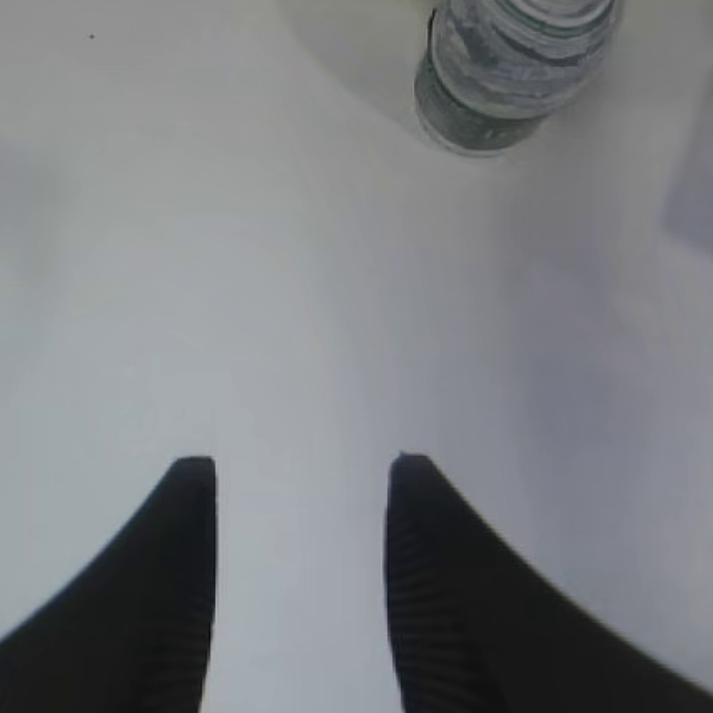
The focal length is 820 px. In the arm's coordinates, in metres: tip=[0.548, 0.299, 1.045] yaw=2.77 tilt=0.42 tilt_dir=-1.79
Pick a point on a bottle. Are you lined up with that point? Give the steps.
Bottle: at (526, 19)
Where the gripper would land: (331, 401)
Offset right in the picture ~ 0.060 m
Offset up in the picture ~ 0.126 m
Picture right, in the arm's axes = (cos(yaw), sin(yaw)) = (cos(2.77), sin(2.77)) = (-0.932, 0.363)
Picture up, in the arm's axes = (-sin(yaw), cos(yaw)) = (-0.363, -0.932)
Move = offset right * picture right + offset up * picture up = 0.060 * (-0.932, 0.363) + 0.126 * (-0.363, -0.932) = (-0.102, -0.096) m
New position = tip + move = (0.548, 0.299) + (-0.102, -0.096) = (0.446, 0.203) m
Distance to move = sqrt((-0.102)**2 + (-0.096)**2) = 0.140 m
Lined up (within 0.02 m)? 0.140 >= 0.02, so no
